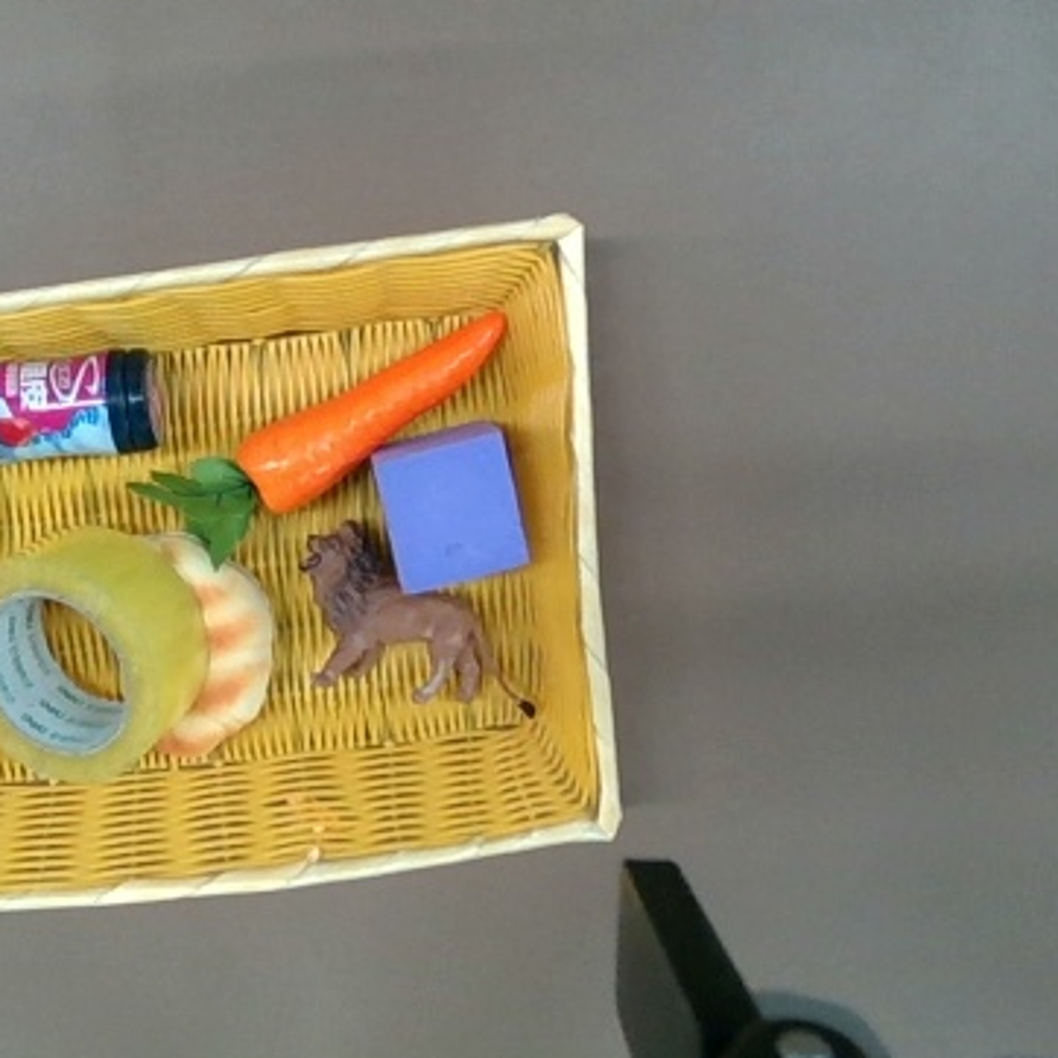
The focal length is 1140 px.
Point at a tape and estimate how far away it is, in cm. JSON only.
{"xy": [77, 735], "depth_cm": 54.0}
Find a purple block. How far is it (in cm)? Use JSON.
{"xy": [445, 483], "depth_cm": 50.5}
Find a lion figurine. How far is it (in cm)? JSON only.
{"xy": [360, 600], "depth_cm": 54.6}
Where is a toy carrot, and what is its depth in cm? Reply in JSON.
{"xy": [302, 454], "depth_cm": 52.3}
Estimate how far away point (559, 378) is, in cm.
50.7
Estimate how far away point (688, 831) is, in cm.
60.5
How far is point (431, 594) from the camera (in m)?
0.552
